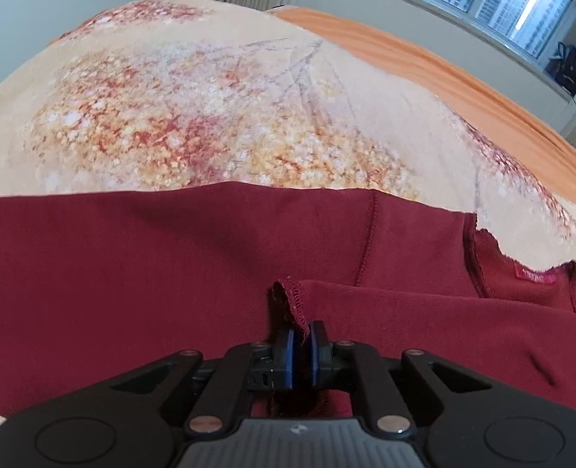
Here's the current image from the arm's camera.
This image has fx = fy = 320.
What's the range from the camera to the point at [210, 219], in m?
around 0.161 metres
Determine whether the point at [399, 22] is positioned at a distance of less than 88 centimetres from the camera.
no
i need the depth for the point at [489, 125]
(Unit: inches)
around 27.0 inches
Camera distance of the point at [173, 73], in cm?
around 21.4 centimetres
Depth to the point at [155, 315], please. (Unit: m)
around 0.140 metres
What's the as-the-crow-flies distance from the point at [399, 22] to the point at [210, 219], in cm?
around 221.6 centimetres
